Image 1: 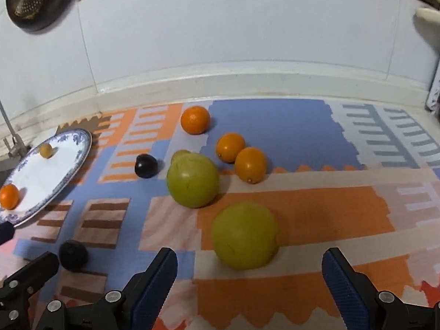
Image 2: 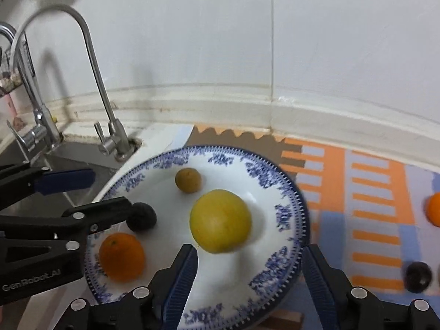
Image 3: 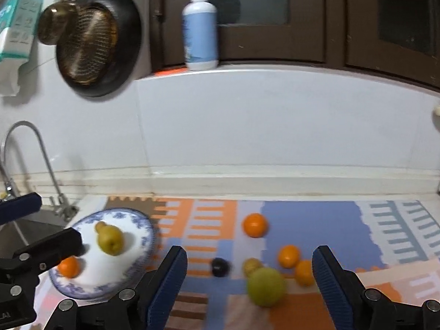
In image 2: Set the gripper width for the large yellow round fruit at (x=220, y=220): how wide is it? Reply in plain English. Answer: My estimate is 4.9 centimeters.
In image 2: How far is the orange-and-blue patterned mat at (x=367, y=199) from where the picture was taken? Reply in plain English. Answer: Roughly 22.2 centimeters.
